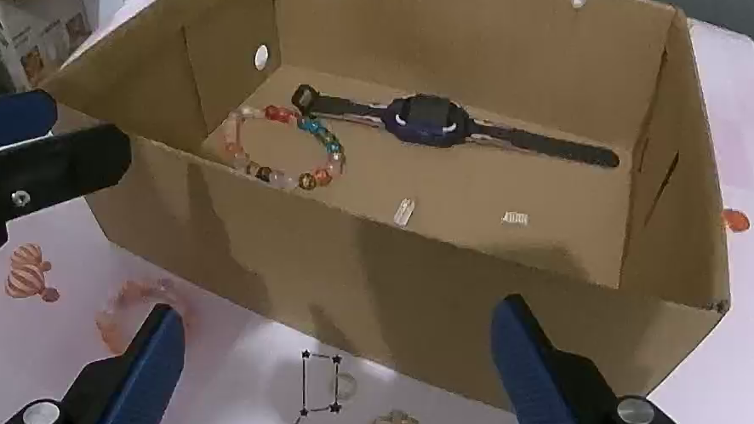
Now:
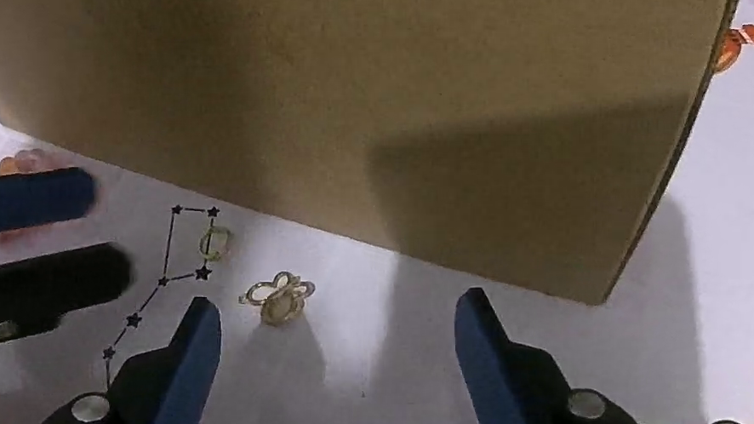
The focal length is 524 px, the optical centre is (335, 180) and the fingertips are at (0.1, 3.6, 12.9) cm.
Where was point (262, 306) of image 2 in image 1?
out of view
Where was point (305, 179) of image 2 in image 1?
[407, 342]
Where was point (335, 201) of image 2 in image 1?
[431, 361]
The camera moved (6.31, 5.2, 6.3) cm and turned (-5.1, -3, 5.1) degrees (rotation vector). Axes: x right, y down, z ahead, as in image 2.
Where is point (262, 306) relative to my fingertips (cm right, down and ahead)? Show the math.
Same point in image 1: out of view, so can't triangulate
Depth ≈ 15.4 cm
Right of the camera = (x - centre x) × depth / focal length = (262 - 335) × 15.4 / 524 = -2.1 cm
Down from the camera = (y - centre y) × depth / focal length = (306 - 180) × 15.4 / 524 = 3.7 cm
From the fingertips = (right, down, depth) - fingertips = (-2.1, 3.7, 15.4) - (0.1, 3.6, 12.9) = (-2.2, 0.1, 2.5) cm
Would closing now pinch that exact spot? no
